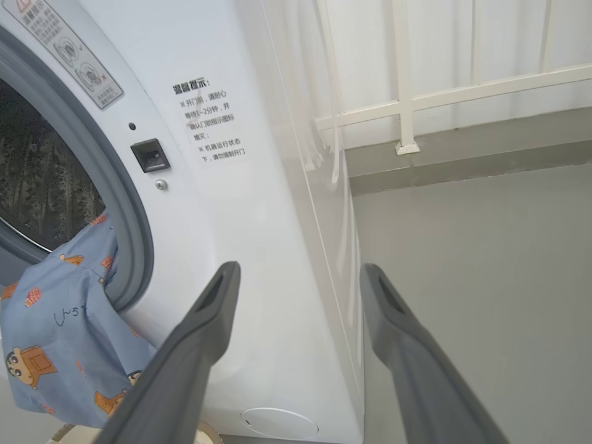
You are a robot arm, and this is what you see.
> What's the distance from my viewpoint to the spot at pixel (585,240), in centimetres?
Depth: 52.8 cm.
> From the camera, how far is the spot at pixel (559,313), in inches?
About 17.6 in.
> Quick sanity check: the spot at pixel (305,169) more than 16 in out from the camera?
No.
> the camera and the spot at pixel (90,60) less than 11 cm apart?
No.
